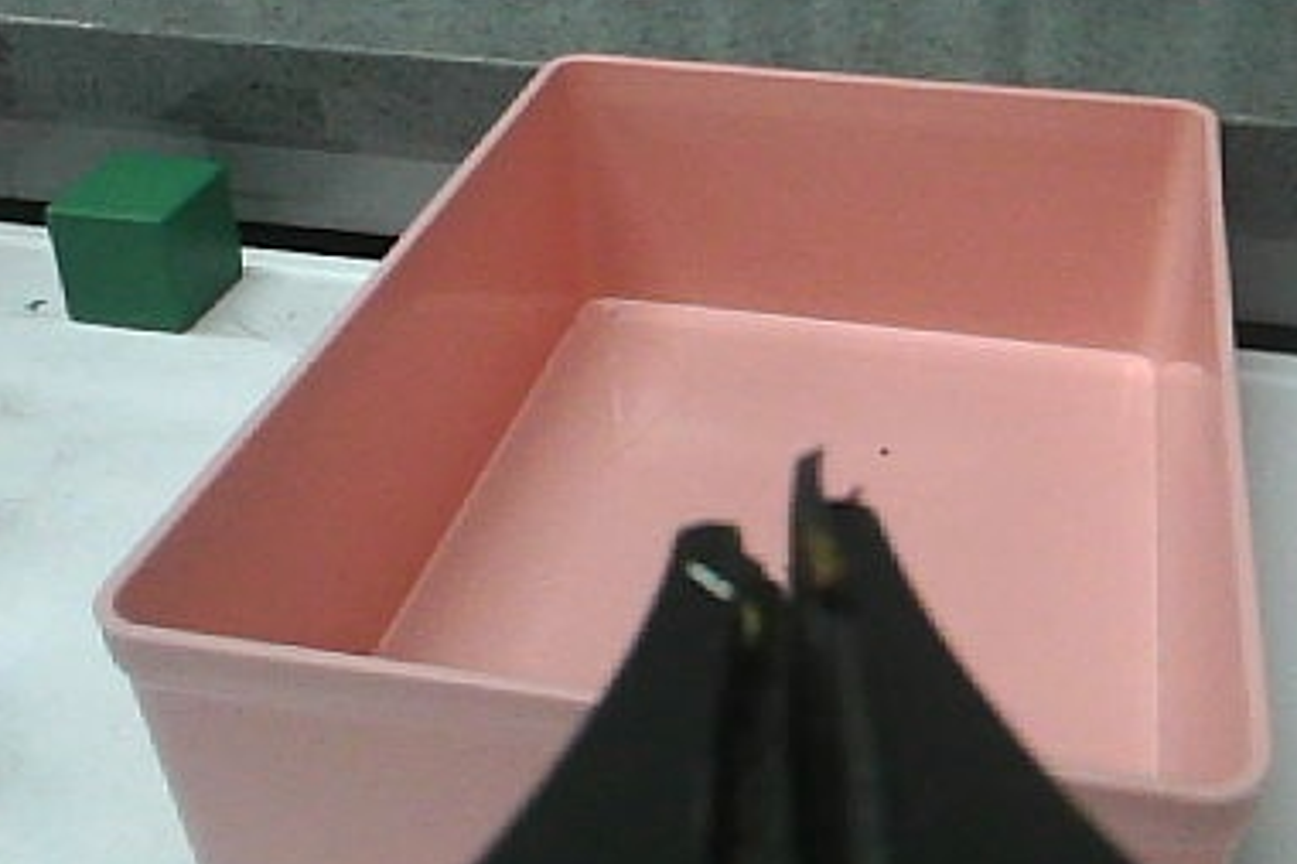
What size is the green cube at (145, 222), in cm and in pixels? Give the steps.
Actual span ≈ 6.7 cm
Endpoints: (145, 155), (145, 326)
Apparent span = 326 - 155 = 171 px
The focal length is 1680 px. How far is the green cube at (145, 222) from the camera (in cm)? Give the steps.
Distance from the camera = focal length * actual span / apparent span = 1680 * 6.7 / 171 = 65.8 cm
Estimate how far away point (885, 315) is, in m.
0.63
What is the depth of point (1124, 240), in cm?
59.5
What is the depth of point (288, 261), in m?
0.69
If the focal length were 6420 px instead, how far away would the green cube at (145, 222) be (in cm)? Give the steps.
Distance from the camera = focal length * actual span / apparent span = 6420 * 6.7 / 171 = 251.5 cm
